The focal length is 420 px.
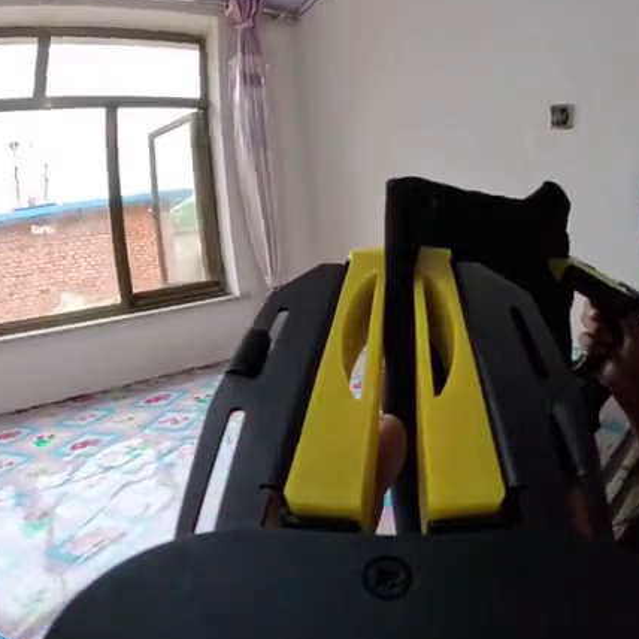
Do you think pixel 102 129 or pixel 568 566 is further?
pixel 102 129

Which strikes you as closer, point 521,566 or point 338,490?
point 521,566

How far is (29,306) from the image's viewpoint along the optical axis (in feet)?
8.100

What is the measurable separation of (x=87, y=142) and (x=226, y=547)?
305.7 cm

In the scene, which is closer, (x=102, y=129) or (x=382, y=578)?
(x=382, y=578)

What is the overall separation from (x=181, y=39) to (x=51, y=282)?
71.65 inches

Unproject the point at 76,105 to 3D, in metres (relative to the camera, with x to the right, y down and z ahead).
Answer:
(-1.670, -1.310, 2.350)

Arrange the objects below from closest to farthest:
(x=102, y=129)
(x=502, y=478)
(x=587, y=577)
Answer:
(x=587, y=577), (x=502, y=478), (x=102, y=129)

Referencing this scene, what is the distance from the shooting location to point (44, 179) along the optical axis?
2377mm

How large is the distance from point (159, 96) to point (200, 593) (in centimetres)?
310.8

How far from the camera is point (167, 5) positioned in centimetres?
219.4

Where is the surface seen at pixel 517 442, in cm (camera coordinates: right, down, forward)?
(3.4, 2.3, 6.9)

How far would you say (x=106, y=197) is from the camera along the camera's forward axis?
2.560 metres

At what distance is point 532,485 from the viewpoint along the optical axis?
0.063 m

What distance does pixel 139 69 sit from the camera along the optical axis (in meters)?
2.446

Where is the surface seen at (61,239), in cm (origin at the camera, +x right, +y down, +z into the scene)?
(-169.9, -45.2, 249.6)

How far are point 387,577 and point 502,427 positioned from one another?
1.35 inches

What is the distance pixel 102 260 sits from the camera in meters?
2.620

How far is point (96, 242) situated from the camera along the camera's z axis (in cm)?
258.8

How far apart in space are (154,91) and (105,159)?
0.556 m

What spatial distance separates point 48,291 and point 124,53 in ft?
5.382

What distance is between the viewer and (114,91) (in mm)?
2420

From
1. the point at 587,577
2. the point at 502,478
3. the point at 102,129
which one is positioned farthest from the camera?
the point at 102,129
